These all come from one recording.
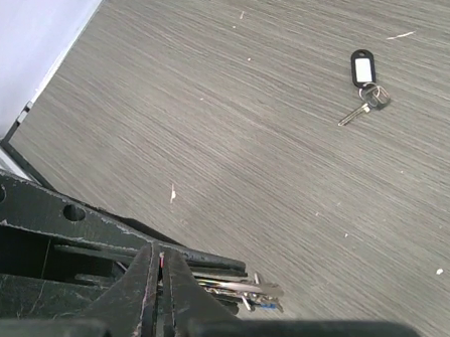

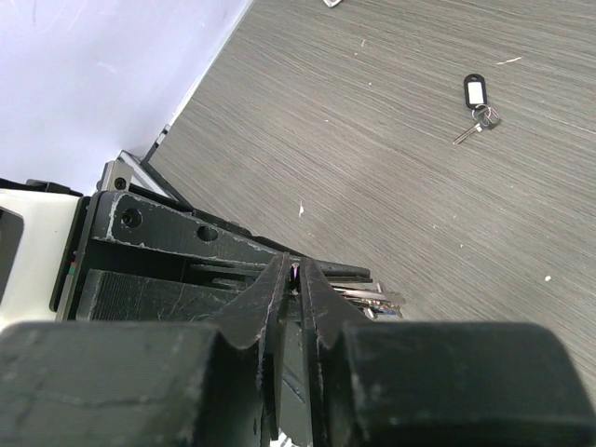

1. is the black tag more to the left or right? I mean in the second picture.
right
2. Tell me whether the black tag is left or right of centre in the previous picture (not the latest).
right
